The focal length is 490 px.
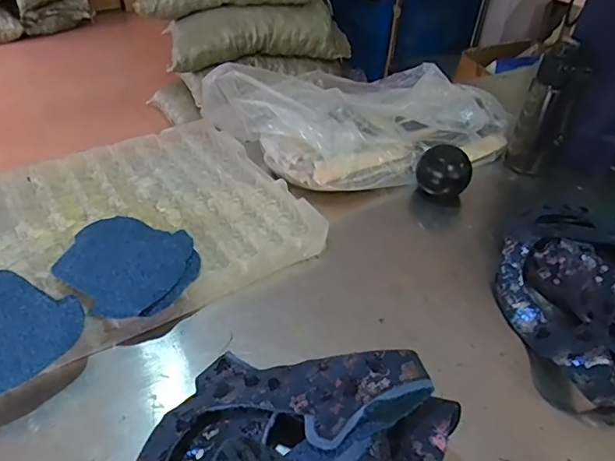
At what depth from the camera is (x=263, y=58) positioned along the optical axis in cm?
277.8

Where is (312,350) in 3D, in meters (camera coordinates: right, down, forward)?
(0.005, 0.133, 0.546)

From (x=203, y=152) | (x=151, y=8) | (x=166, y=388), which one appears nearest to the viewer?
(x=166, y=388)

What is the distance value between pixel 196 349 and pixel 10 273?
240mm

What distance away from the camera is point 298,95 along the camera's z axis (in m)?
0.89

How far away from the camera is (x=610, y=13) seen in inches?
32.61

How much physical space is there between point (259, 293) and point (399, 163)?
1.166 feet

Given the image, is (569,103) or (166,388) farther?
(569,103)

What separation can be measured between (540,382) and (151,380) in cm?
41.7

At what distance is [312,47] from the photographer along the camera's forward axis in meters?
2.81

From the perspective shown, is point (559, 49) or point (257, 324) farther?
point (559, 49)

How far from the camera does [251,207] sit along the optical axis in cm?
71.6

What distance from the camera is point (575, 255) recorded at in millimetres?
604

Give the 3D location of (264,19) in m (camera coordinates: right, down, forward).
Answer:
(-0.235, -1.151, 2.671)

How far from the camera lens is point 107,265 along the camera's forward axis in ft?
1.88

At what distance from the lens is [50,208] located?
0.68 meters

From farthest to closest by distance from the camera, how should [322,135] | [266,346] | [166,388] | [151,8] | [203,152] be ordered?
[151,8]
[203,152]
[322,135]
[266,346]
[166,388]

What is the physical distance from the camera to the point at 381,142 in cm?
82.4

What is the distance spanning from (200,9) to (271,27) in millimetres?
392

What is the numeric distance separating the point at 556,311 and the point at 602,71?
52.2 centimetres

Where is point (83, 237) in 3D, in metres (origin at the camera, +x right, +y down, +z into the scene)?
(-0.286, 0.008, 0.623)

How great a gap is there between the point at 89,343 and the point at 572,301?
56.2 centimetres
